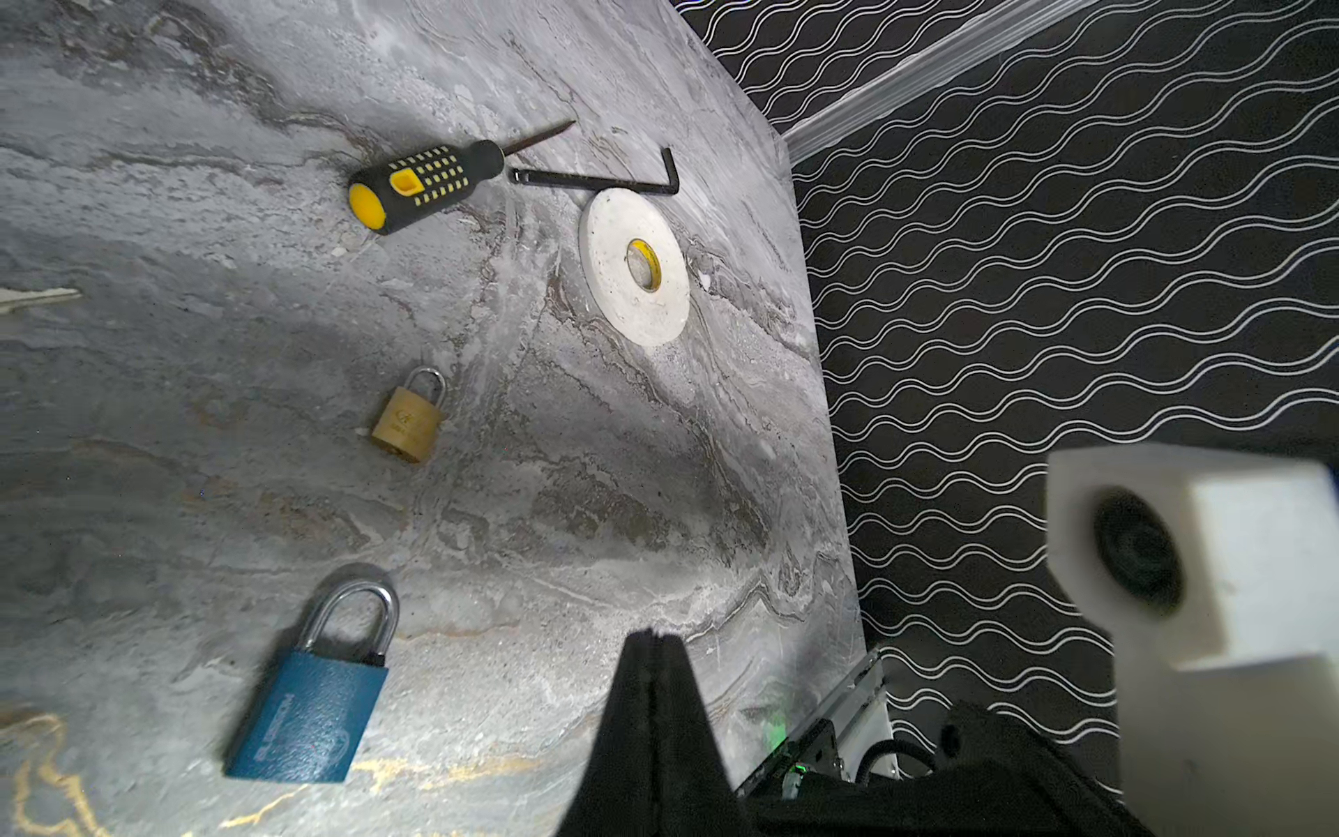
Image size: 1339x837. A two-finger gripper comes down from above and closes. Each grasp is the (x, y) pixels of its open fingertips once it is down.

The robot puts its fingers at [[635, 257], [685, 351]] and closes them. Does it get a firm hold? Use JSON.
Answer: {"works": true}

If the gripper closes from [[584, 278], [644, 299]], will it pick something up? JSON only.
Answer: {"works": false, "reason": "finger_hits_object"}

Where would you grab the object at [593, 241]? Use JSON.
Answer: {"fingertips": [[600, 318], [632, 264]]}

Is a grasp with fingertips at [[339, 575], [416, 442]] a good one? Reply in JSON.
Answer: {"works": false, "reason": "finger_hits_object"}

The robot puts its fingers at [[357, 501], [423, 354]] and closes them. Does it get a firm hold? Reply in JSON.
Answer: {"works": true}

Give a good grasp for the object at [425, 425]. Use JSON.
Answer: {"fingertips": [[358, 502], [444, 368]]}

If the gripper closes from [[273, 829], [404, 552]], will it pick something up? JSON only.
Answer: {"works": true}

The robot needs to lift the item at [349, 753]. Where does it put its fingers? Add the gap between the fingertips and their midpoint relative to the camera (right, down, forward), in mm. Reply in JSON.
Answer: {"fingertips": [[241, 651], [403, 680]], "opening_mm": 58, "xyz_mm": [-124, 98, 178]}

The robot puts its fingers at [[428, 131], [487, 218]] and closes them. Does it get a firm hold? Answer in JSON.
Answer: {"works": true}

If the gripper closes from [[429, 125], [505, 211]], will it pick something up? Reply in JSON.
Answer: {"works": true}

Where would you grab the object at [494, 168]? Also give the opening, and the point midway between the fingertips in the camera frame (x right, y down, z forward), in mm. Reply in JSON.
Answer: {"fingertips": [[403, 142], [459, 230]], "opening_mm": 45, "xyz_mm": [-117, -99, 244]}

